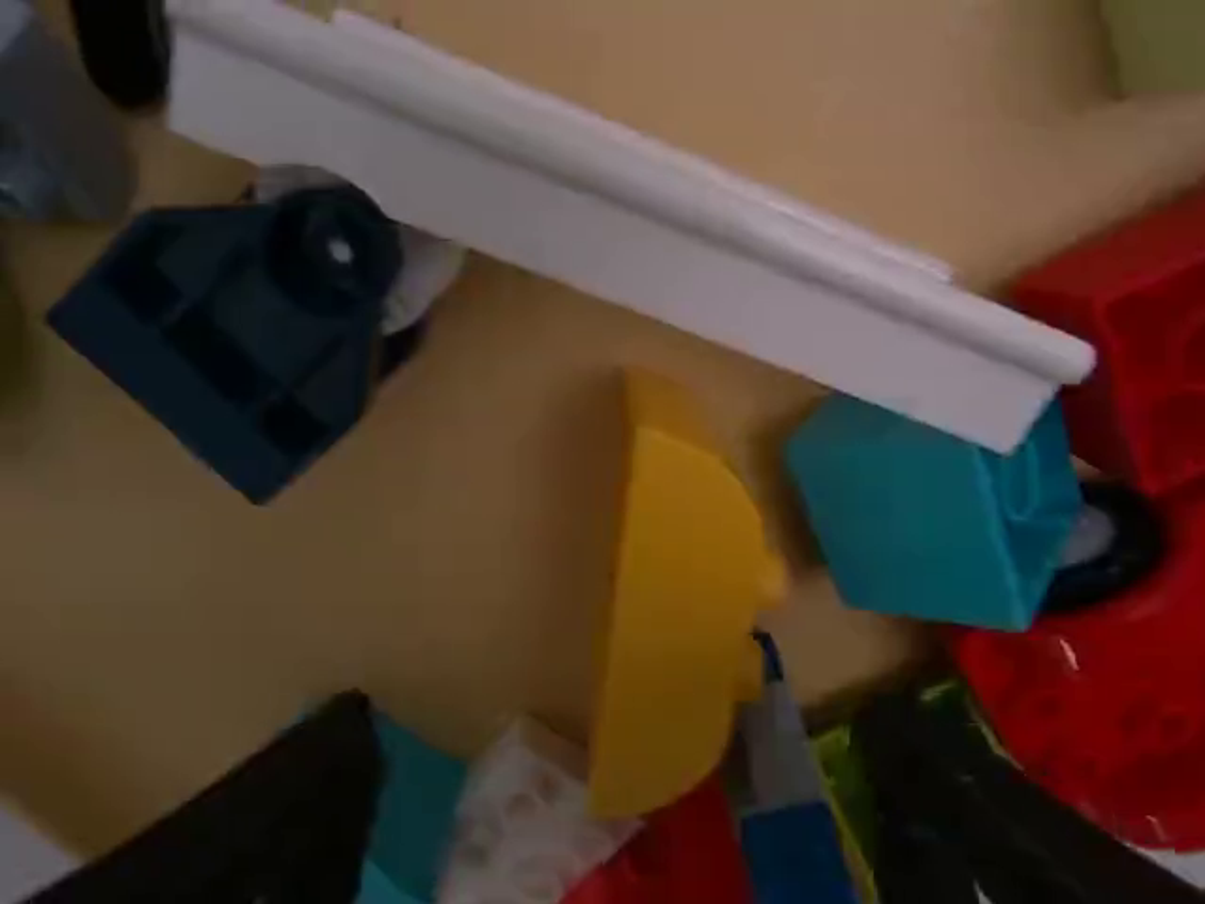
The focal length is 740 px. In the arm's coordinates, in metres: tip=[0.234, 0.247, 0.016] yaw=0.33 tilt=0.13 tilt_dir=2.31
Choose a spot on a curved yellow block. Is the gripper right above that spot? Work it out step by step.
Curved yellow block: at (676, 611)
Where the gripper would land: (626, 675)
Error right in the image ≈ 0.007 m
Error up in the image ≈ 0.011 m
Image right, in the arm's axes = (cos(yaw), sin(yaw)) = (cos(0.33), sin(0.33)) = (0.946, 0.324)
Image up, in the arm's axes = (-sin(yaw), cos(yaw)) = (-0.324, 0.946)
Move = error right × image right + error up × image up = 0.007 × (0.946, 0.324) + 0.011 × (-0.324, 0.946) = (0.003, 0.013) m
Target = tip + move = (0.234, 0.247) + (0.003, 0.013) = (0.237, 0.260) m
Length of the move = √(0.003² + 0.013²) = 0.013 m
Lined up (within 0.02 m)? 0.013 < 0.02, so yes
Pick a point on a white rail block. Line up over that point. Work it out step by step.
White rail block: at (603, 211)
Where the gripper would land: (626, 675)
Error right in the image ≈ -0.002 m
Error up in the image ≈ 0.063 m
Image right, in the arm's axes = (cos(yaw), sin(yaw)) = (cos(0.33), sin(0.33)) = (0.946, 0.324)
Image up, in the arm's axes = (-sin(yaw), cos(yaw)) = (-0.324, 0.946)
Move = error right × image right + error up × image up = -0.002 × (0.946, 0.324) + 0.063 × (-0.324, 0.946) = (-0.022, 0.059) m
Target = tip + move = (0.234, 0.247) + (-0.022, 0.059) = (0.212, 0.306) m
Length of the move = √((-0.022)² + 0.059²) = 0.063 m
Lined up before moving (within 0.02 m)? 0.063 ≥ 0.02, so no
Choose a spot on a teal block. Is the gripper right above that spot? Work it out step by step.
Teal block: at (914, 505)
Where the gripper would land: (626, 675)
Error right in the image ≈ 0.041 m
Error up in the image ≈ 0.023 m
Image right, in the arm's axes = (cos(yaw), sin(yaw)) = (cos(0.33), sin(0.33)) = (0.946, 0.324)
Image up, in the arm's axes = (-sin(yaw), cos(yaw)) = (-0.324, 0.946)
Move = error right × image right + error up × image up = 0.041 × (0.946, 0.324) + 0.023 × (-0.324, 0.946) = (0.031, 0.035) m
Target = tip + move = (0.234, 0.247) + (0.031, 0.035) = (0.265, 0.282) m
Length of the move = √(0.031² + 0.035²) = 0.047 m
Lined up (within 0.02 m)? 0.047 ≥ 0.02, so no
